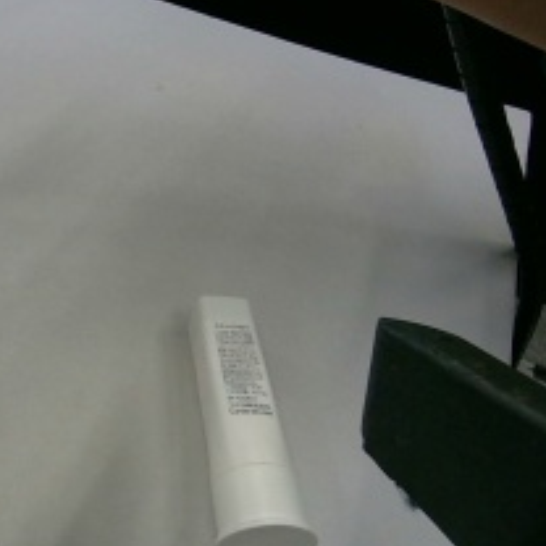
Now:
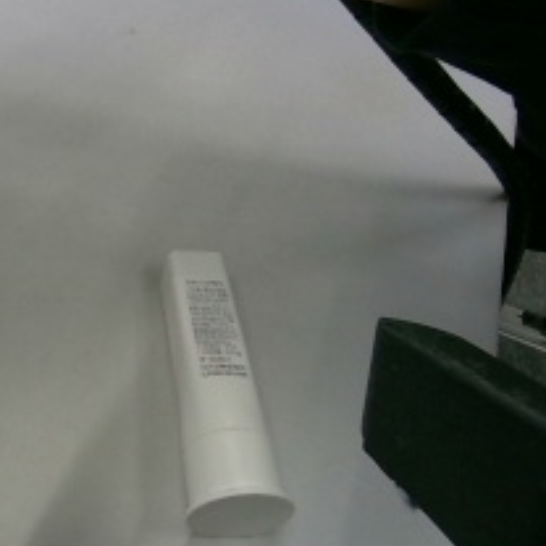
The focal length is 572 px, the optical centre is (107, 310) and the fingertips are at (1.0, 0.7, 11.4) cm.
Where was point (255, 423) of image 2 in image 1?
[281, 459]
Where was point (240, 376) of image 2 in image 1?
[265, 415]
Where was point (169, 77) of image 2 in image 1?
[195, 132]
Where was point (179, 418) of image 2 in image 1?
[208, 452]
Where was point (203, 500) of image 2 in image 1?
[231, 529]
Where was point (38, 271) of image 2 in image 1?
[73, 311]
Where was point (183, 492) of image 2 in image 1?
[211, 522]
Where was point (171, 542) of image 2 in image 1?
out of view
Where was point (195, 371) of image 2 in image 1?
[224, 409]
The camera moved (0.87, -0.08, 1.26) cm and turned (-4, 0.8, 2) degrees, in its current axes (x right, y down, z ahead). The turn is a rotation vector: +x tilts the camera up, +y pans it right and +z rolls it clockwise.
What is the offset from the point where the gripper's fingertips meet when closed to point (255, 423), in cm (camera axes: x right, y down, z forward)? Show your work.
Same point in image 1: (281, 459)
Lens distortion: small
With the camera's turn undone = (281, 459) rotated by (4, -0.8, -2) degrees = (274, 411)
Parallax in x = 274 - 255 = 19 px
Pixels from centre = 274 - 107 = 167 px
Depth = (focal length * move right - pixels from centre * move ahead) / parallax = (572 * 0.87 - 167 * 1.26) / 19 = (497.64 - 210.42) / 19 = 287.22 / 19 = 15.1 cm
Right of the camera = (x - centre x) * depth / focal length = (255 - 107) * 15.1 / 572 = 3.9 cm
Down from the camera = (y - centre y) * depth / focal length = (423 - 310) * 15.1 / 572 = 3.0 cm
Offset = (right, down, depth) - fingertips = (3.9, 3.0, 15.1) - (1.0, 0.7, 11.4) = (2.9, 2.3, 3.7) cm
If I closed now, would that point be between the fingertips? no
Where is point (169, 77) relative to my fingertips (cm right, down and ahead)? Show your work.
Same point in image 1: (195, 132)
Lens distortion: small, but the point shifts too little to triangulate reliably
Depth ~ 31.1 cm
Right of the camera = (x - centre x) * depth / focal length = (169 - 107) * 31.1 / 572 = 3.4 cm
Down from the camera = (y - centre y) * depth / focal length = (77 - 310) * 31.1 / 572 = -12.7 cm
Offset = (right, down, depth) - fingertips = (3.4, -12.7, 31.1) - (1.0, 0.7, 11.4) = (2.4, -13.4, 19.7) cm
If I closed now, would that point be between the fingertips? no
